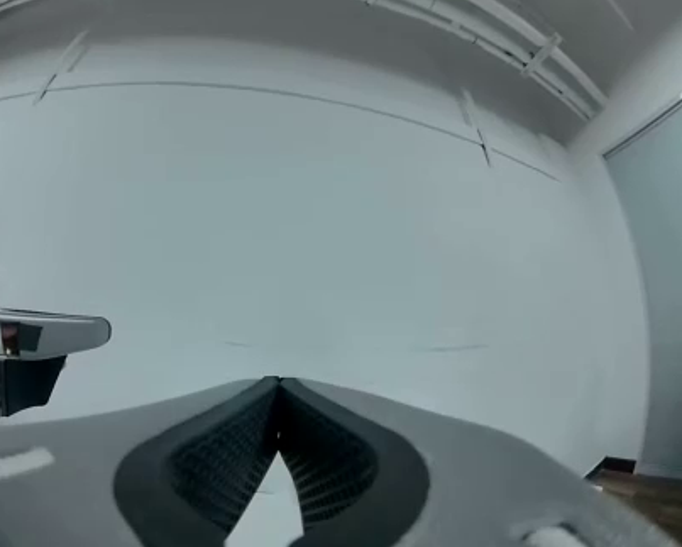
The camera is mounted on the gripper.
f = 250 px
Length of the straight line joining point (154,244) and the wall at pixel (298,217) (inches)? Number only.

19.6

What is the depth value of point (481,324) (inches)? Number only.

40.8

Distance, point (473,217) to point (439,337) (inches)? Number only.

23.2

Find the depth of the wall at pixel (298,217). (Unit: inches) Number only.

34.1

